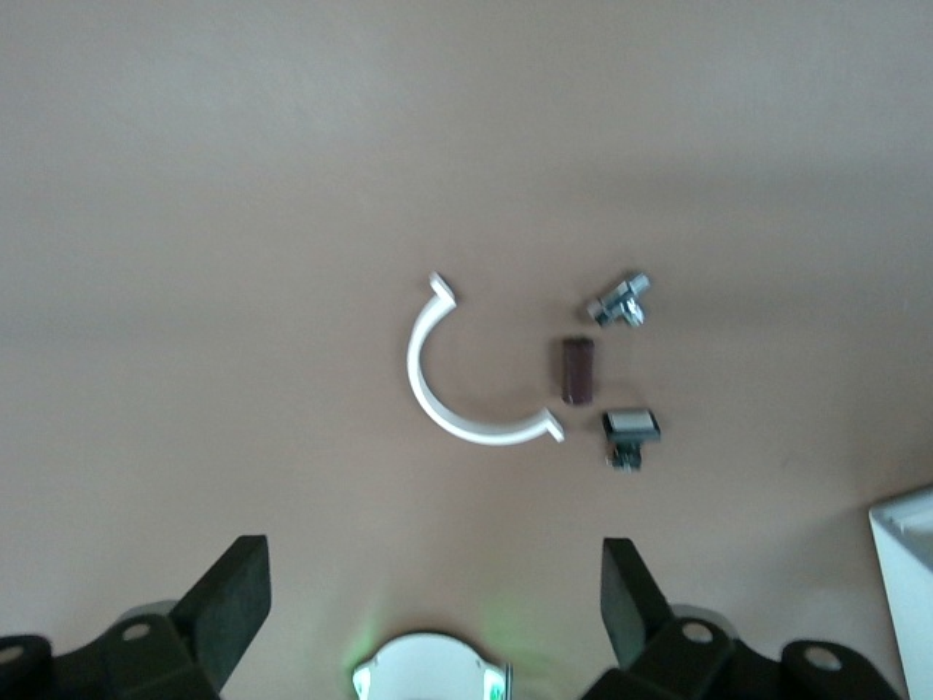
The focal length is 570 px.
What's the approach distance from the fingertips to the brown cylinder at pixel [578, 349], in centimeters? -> roughly 36.1 cm
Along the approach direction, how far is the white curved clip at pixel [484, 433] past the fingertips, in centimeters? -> roughly 39.6 cm
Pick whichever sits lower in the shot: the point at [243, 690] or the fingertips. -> the point at [243, 690]
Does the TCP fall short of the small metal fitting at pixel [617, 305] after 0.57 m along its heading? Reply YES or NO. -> NO
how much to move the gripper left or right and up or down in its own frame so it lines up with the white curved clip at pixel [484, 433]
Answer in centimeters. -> right 2.3 cm; down 5.0 cm
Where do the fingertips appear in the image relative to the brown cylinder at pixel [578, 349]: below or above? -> below
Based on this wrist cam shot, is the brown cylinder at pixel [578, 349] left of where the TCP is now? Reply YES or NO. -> NO
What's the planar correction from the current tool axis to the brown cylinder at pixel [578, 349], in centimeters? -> right 10.8 cm; up 3.7 cm
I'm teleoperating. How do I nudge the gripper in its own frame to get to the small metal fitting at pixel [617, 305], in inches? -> right 5.5 in; up 3.0 in; forward 13.8 in
